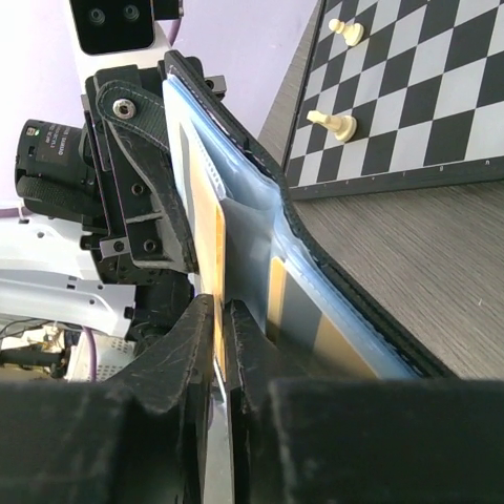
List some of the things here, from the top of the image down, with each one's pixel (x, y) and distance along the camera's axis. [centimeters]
1. cream chess pawn: [353, 34]; 44.4 cm
2. cream chess pawn: [342, 127]; 41.7 cm

